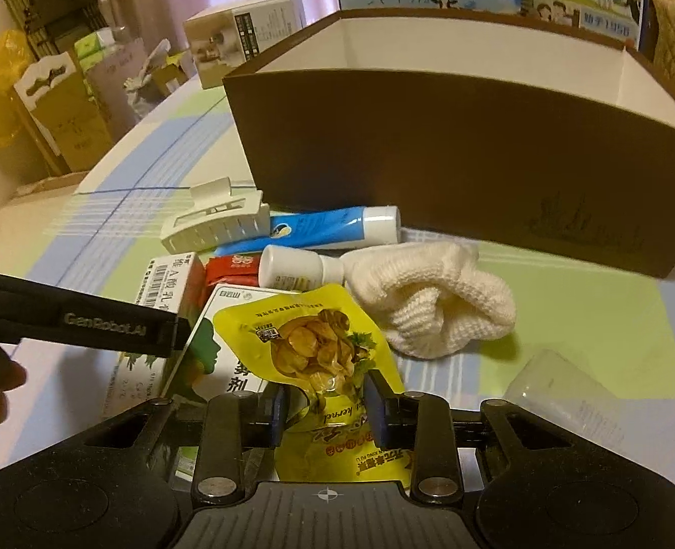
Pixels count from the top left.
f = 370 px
Question: distance the white carton at (242, 35) and pixel (112, 82)
[cm]
Answer: 78.3 cm

Question: distance the brown box at (454, 161) and pixel (255, 422)
[cm]
Answer: 19.1 cm

Question: distance the white knitted sock at (428, 297) and the yellow snack pouch at (315, 342)
[cm]
Answer: 6.5 cm

Question: distance pixel (91, 29) and pixel (122, 52)
[cm]
Answer: 73.4 cm

Question: distance pixel (503, 134) and pixel (340, 465)
[cm]
Answer: 18.9 cm

